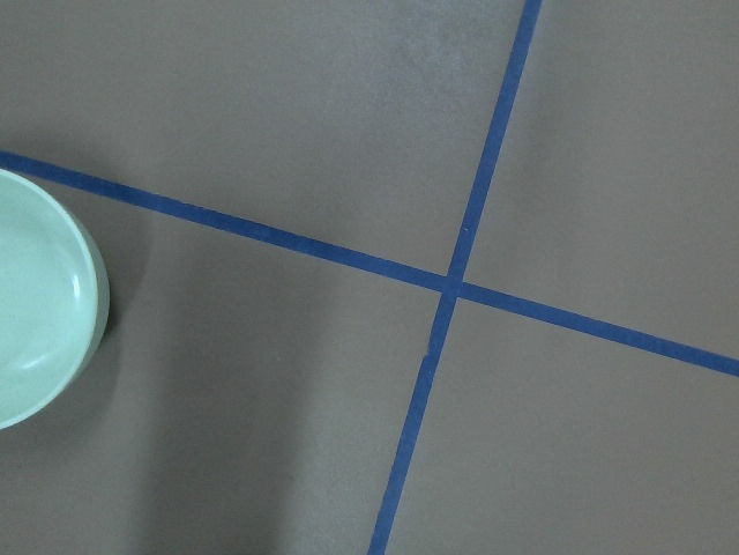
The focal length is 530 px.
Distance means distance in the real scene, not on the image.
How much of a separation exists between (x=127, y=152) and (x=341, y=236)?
0.136 m

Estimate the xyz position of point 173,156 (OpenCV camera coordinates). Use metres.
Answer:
(-0.117, -0.071, 0.318)

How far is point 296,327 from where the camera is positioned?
1.049ft

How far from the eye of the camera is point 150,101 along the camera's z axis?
0.318m

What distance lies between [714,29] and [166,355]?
388 mm

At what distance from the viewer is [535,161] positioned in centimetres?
32.4

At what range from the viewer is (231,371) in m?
0.319

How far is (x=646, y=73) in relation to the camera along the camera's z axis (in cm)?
32.6

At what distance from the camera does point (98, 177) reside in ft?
1.040

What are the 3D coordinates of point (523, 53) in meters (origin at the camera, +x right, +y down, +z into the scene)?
(0.093, -0.134, 0.324)

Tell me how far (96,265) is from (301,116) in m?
0.143

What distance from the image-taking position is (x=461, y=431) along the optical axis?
0.323 m

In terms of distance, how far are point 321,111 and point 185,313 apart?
0.146 metres

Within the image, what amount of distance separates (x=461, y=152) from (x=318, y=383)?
0.537 feet

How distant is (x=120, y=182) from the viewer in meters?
0.317

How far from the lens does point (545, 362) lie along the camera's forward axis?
324mm

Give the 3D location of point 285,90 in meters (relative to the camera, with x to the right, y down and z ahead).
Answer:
(-0.051, -0.111, 0.320)

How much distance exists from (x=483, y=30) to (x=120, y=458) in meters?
0.336
